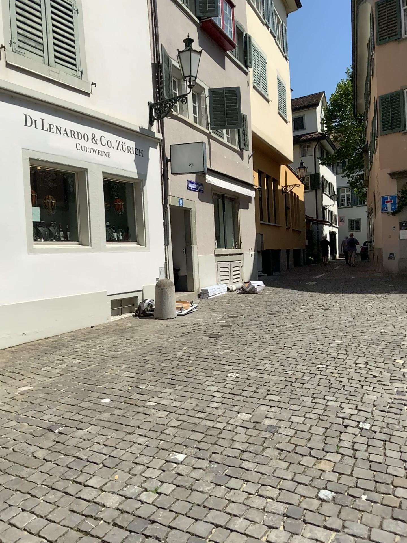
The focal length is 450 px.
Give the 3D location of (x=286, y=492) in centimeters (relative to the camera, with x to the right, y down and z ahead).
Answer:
(45, 123, 250)

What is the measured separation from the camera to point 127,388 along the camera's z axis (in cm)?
437

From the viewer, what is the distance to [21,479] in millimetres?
2707

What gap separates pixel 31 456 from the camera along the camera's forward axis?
2986 mm

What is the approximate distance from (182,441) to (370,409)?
1.58 m

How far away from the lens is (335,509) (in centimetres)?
236

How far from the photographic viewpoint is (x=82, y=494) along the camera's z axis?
2520mm

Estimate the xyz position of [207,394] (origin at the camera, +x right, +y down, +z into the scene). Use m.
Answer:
(0.03, 1.13, 4.10)

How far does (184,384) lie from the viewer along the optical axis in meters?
4.45

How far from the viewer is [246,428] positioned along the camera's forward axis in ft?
10.9

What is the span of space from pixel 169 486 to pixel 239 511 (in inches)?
17.7

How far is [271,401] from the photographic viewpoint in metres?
3.86

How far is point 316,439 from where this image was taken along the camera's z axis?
312cm

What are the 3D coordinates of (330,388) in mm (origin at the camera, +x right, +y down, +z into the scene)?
(1155, 1081, 4133)
